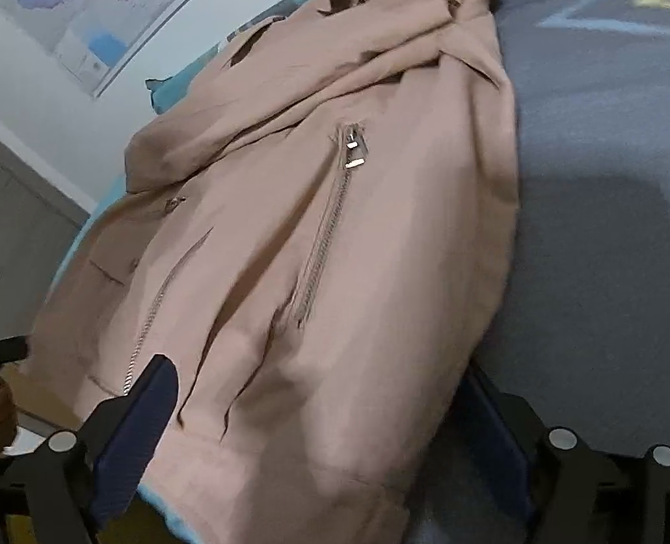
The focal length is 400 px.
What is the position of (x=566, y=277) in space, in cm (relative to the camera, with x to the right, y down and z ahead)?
(7.8, 0.2, 12.0)

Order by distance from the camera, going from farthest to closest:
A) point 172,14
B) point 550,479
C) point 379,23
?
1. point 172,14
2. point 379,23
3. point 550,479

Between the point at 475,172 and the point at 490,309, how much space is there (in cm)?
5.3

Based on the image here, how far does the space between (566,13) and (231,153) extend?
0.27 metres

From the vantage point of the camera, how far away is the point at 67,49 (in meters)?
0.67

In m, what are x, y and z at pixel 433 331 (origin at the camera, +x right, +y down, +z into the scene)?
(0.029, 0.018, 0.118)

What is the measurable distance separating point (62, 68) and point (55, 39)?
3.98 inches

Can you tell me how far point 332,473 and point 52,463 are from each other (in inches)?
2.94

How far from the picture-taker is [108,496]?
0.07m

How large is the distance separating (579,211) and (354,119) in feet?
0.47

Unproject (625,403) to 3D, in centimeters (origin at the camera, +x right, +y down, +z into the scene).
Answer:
(8.3, 3.8, 8.9)

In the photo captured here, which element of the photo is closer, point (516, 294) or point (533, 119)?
point (516, 294)

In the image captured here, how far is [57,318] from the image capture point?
0.31m

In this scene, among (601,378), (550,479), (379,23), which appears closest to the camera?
(550,479)

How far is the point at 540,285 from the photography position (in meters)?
0.13

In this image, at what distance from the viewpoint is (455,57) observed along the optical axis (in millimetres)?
187

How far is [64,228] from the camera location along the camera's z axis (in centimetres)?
139.3

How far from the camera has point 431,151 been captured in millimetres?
155

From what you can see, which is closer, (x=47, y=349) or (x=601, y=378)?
(x=601, y=378)

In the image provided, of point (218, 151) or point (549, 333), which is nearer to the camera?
point (549, 333)

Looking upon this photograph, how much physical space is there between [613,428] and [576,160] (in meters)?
0.10

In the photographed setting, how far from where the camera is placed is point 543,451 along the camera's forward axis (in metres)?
0.07

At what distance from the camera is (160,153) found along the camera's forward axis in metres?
0.38
